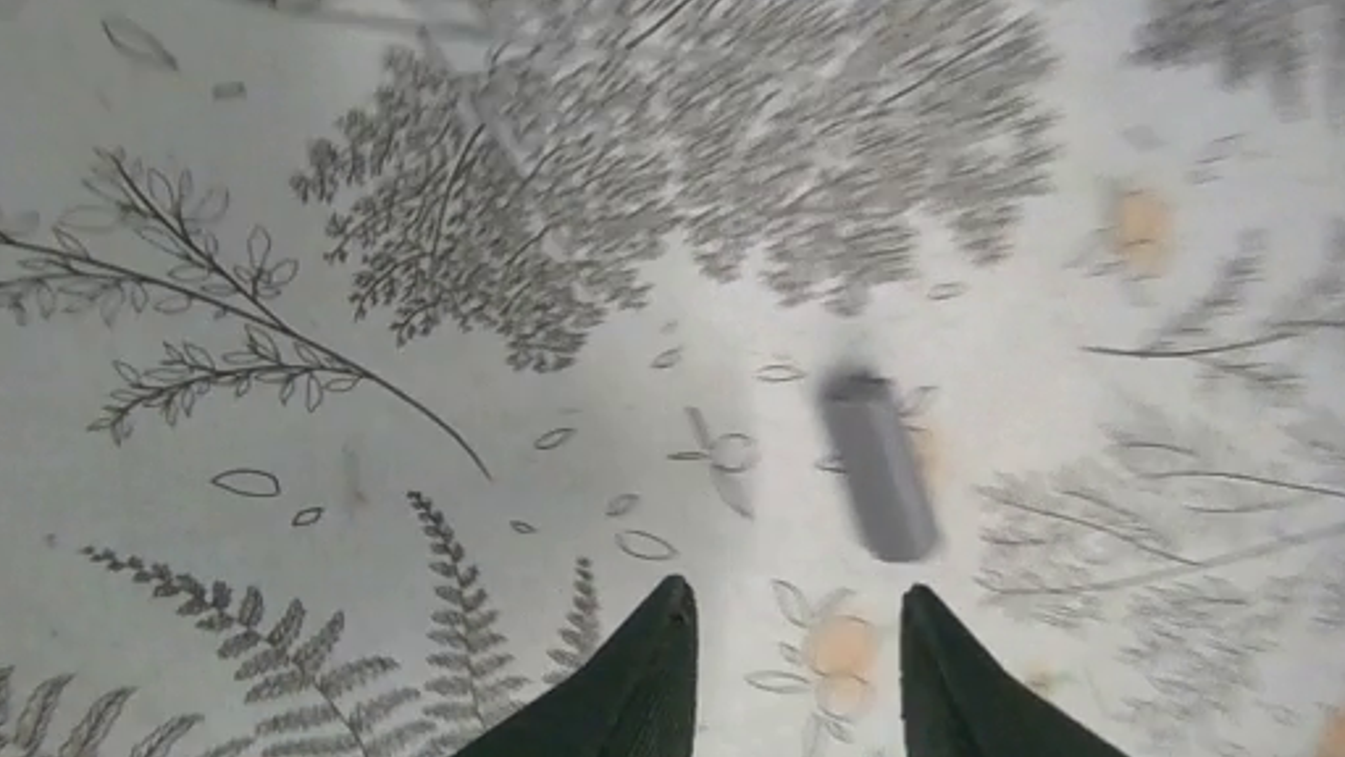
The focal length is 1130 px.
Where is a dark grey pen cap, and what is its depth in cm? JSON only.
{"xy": [894, 516], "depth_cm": 19.9}
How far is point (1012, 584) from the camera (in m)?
0.21
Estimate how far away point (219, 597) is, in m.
0.16
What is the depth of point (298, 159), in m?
0.15
